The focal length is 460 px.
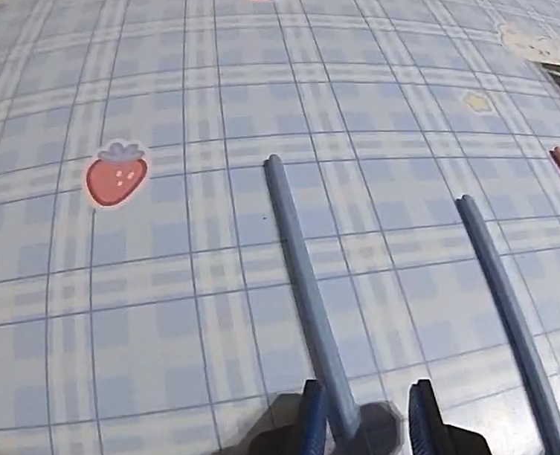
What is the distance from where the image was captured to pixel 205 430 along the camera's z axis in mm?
119

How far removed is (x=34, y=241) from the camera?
15.0 cm

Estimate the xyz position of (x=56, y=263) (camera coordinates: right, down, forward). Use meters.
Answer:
(-0.078, 0.010, 0.145)

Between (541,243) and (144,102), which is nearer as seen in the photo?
(541,243)

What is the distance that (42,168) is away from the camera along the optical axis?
16.8cm

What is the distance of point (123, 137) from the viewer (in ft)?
0.587

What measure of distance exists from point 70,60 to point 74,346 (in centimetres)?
15.1

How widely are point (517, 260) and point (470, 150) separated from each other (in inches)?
2.29

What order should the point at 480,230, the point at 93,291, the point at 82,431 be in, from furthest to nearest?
1. the point at 480,230
2. the point at 93,291
3. the point at 82,431

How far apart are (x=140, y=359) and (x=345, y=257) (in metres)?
0.076

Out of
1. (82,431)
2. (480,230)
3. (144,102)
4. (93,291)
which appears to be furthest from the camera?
(144,102)

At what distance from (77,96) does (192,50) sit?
0.061 meters

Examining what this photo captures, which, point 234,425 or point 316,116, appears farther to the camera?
point 316,116

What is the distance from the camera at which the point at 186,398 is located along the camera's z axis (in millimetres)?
124

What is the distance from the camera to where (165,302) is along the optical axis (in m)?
0.141

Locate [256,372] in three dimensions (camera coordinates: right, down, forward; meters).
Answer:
(-0.008, 0.042, 0.131)

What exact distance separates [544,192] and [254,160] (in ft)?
0.427

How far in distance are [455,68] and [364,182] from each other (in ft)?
0.364

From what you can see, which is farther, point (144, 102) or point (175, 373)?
point (144, 102)

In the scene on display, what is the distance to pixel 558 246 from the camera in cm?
16.8

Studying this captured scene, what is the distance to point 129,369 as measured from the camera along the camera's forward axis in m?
0.128

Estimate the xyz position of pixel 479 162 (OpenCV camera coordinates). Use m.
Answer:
(0.087, -0.031, 0.190)

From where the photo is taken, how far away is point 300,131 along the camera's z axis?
18.8cm
